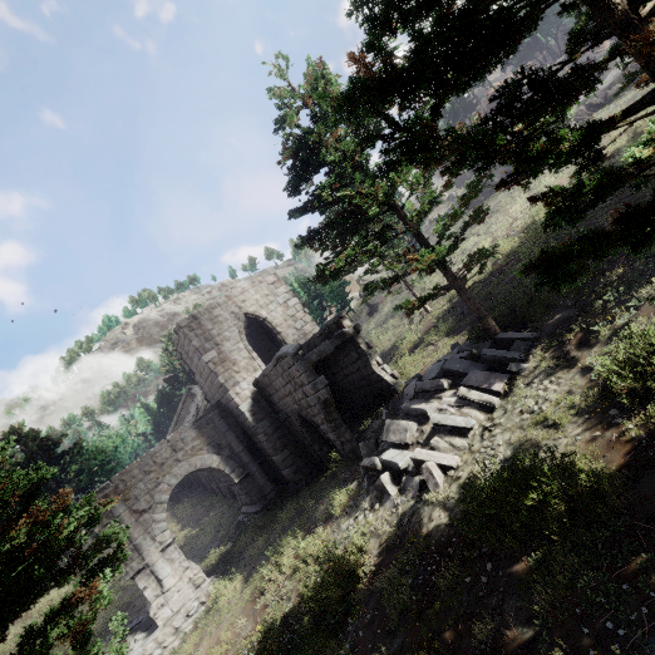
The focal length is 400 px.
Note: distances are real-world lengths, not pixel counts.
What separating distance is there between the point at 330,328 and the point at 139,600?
1979 cm

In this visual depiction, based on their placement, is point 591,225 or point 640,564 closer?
point 640,564

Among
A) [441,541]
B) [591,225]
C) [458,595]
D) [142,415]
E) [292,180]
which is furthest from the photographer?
[142,415]

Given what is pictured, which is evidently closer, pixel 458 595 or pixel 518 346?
pixel 458 595

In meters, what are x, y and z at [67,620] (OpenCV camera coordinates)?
(-4.72, 5.30, 7.40)

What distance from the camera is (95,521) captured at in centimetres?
776

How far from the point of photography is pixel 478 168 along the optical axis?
4732 millimetres

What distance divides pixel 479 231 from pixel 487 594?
27555mm

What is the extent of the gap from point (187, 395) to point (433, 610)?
39.1 metres

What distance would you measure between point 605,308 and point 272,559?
1236 cm

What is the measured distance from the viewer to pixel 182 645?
1538 centimetres

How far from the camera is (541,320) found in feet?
38.4

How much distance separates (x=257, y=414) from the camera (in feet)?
62.8

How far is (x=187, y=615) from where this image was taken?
16471mm

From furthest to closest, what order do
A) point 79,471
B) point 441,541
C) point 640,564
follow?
1. point 79,471
2. point 441,541
3. point 640,564

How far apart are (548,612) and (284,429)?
15141 mm

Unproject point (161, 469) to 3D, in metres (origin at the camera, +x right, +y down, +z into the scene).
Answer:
(-7.81, 6.66, 19.00)

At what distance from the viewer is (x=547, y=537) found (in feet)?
19.5

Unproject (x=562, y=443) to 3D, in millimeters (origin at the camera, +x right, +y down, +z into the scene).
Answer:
(4220, 2072, 7320)

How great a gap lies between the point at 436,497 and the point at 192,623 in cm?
1370

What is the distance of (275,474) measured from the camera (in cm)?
2105

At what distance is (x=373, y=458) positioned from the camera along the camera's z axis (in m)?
12.3

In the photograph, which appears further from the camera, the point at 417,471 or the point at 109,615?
the point at 109,615
